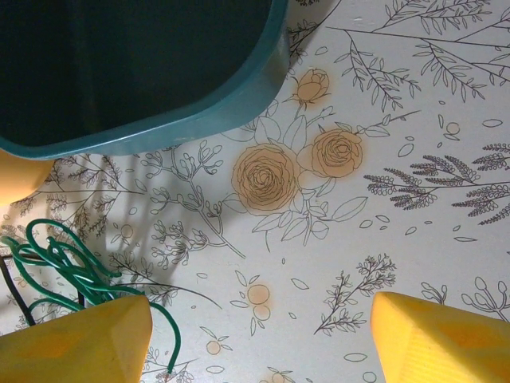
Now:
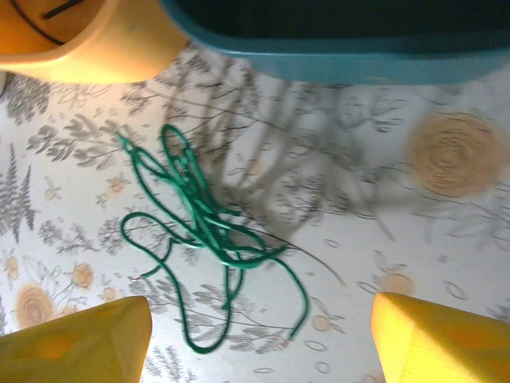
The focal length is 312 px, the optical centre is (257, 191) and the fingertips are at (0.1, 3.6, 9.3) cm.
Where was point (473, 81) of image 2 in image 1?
[259, 118]
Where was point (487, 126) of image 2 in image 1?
[279, 149]
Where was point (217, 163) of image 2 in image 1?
[99, 236]
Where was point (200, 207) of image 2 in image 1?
[82, 279]
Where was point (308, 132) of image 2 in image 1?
[160, 190]
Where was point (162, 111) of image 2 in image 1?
[46, 205]
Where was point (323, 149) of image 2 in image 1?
[174, 200]
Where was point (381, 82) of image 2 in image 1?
[193, 138]
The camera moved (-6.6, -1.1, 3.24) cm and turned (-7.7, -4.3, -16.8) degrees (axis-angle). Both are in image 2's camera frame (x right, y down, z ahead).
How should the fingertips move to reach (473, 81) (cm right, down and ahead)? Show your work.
Same point in image 1: (259, 118)
Lens distortion: small
Corrected for the turn = (259, 118) rotated by (7.7, 4.3, 16.8) degrees = (311, 80)
Disparity in x = 311 - 473 = -162 px
Pixels from centre = 311 - 257 = 54 px
Depth = (focal length × move right - pixels from centre × move ahead) / disparity = (312 × (-6.6) - 54 × 3.24) / (-162) = (-2059.2 - 174.96) / (-162) = -2234.16 / (-162) = 13.8 cm
Right of the camera ≈ 9.7 cm
Down from the camera ≈ -4.9 cm
Offset = (right, down, depth) - fingertips = (9.7, -4.9, 13.8) - (0.1, 3.6, 9.3) = (9.6, -8.5, 4.5) cm
Is that point where the fingertips would close? no
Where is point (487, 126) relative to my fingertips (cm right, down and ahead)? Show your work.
Same point in image 1: (279, 149)
Lens distortion: small
Corrected for the turn = (279, 149) rotated by (7.7, 4.3, 16.8) degrees = (321, 117)
Disparity in x = 321 - 487 = -166 px
Pixels from centre = 321 - 257 = 64 px
Depth = (focal length × move right - pixels from centre × move ahead) / disparity = (312 × (-6.6) - 64 × 3.24) / (-166) = (-2059.2 - 207.36) / (-166) = -2266.56 / (-166) = 13.7 cm
Right of the camera = (x - centre x) × depth / focal length = (487 - 257) × 13.7 / 312 = 10.1 cm
Down from the camera = (y - centre y) × depth / focal length = (126 - 191) × 13.7 / 312 = -2.9 cm
Offset = (right, down, depth) - fingertips = (10.1, -2.9, 13.7) - (0.1, 3.6, 9.3) = (10.0, -6.5, 4.4) cm
Is that point where the fingertips would close? no
